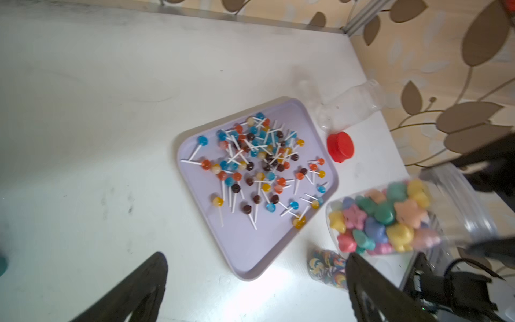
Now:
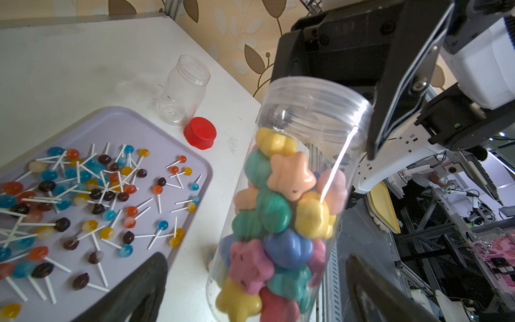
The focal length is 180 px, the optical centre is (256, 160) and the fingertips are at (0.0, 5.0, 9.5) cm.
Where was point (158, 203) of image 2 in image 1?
[296, 186]
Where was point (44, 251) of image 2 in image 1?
[239, 177]
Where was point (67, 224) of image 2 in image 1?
[252, 168]
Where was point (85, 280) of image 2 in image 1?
[250, 210]
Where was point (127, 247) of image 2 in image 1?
[273, 205]
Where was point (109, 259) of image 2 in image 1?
[261, 206]
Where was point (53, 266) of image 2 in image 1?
[240, 189]
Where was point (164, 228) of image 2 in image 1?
[295, 207]
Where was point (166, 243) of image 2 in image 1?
[291, 220]
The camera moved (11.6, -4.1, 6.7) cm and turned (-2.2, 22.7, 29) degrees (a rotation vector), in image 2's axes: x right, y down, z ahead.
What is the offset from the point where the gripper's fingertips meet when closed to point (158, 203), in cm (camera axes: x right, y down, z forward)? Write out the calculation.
Same point in image 1: (296, 186)
Lens distortion: small
With the camera's turn undone = (296, 186) rotated by (2.2, -22.7, -29) degrees = (232, 174)
Shift in x = 232 - 158 = 74 px
Pixels from centre = 232 - 256 = -24 px
Depth = (focal length * move right - pixels from centre * move ahead) / shift = (180 * 11.6 - (-24) * 6.7) / 74 = (2088 - (-160.8)) / 74 = 2248.8 / 74 = 30.4 cm
Right of the camera ≈ -16.6 cm
Down from the camera ≈ 6.8 cm
From the fingertips = (right, down, depth) - fingertips = (-16.6, 6.8, 30.4) - (0.0, 5.0, 9.5) = (-16.6, 1.8, 20.9) cm
Would closing now pinch that exact spot? no
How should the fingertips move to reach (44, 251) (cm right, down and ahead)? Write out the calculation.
Same point in image 1: (239, 177)
Lens distortion: small
With the camera's turn undone = (239, 177) rotated by (2.2, -22.7, -29) degrees = (174, 198)
Shift in x = 174 - 44 = 130 px
Pixels from centre = 174 - 256 = -82 px
Depth = (focal length * move right - pixels from centre * move ahead) / shift = (180 * 11.6 - (-82) * 6.7) / 130 = (2088 - (-549.4)) / 130 = 2637.4 / 130 = 20.3 cm
Right of the camera ≈ -24.0 cm
Down from the camera ≈ 9.7 cm
From the fingertips = (right, down, depth) - fingertips = (-24.0, 9.7, 20.3) - (0.0, 5.0, 9.5) = (-24.0, 4.7, 10.8) cm
Would closing now pinch that exact spot? no
